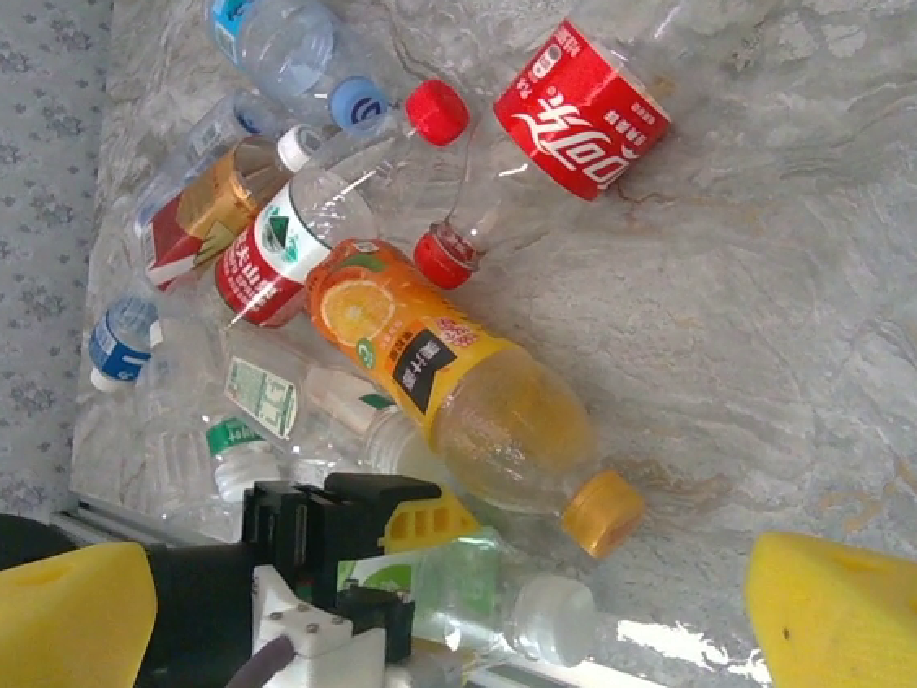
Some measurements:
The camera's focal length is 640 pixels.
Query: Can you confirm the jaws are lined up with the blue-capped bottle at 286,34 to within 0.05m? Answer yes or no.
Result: no
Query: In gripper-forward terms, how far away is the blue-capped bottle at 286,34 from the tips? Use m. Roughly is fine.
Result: 0.37m
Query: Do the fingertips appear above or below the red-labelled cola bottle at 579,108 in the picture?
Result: below
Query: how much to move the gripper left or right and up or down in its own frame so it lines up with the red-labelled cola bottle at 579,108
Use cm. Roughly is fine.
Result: right: 5cm; up: 4cm
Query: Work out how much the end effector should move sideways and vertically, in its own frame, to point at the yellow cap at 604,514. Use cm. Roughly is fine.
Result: right: 6cm; down: 9cm
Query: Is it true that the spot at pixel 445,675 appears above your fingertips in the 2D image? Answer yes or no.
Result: no
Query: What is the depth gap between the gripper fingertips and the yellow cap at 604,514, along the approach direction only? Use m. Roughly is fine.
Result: 0.11m
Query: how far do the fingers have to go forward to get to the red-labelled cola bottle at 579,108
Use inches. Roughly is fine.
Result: 7in
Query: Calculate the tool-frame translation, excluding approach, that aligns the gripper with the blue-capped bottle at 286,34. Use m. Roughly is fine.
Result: left: 0.10m; up: 0.07m
